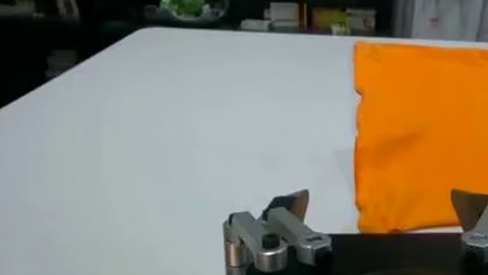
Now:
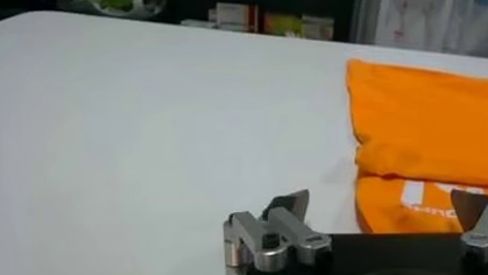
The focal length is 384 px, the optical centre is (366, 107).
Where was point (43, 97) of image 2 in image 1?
[159, 86]
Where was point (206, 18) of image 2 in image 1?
[262, 16]
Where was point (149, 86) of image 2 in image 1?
[221, 77]
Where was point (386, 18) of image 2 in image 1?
[421, 6]
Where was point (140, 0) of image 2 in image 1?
[207, 6]
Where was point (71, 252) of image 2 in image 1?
[189, 165]
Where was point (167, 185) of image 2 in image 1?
[235, 135]
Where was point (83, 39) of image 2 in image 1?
[175, 46]
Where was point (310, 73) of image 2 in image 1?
[333, 63]
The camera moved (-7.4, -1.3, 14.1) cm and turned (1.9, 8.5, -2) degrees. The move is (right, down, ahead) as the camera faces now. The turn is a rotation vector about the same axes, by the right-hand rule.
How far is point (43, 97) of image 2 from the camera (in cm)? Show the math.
In image 1: (159, 86)
Lens distortion: too large to triangulate
Depth by eye ≈ 32.2 cm
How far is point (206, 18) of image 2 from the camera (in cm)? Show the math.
In image 1: (262, 16)
Lens distortion: small
Corrected for the turn = (262, 16) rotated by (-1.9, -8.5, 2) degrees = (202, 20)
Shift in x = 202 − 206 = -4 px, too small to triangulate
Depth by eye ≈ 178.2 cm
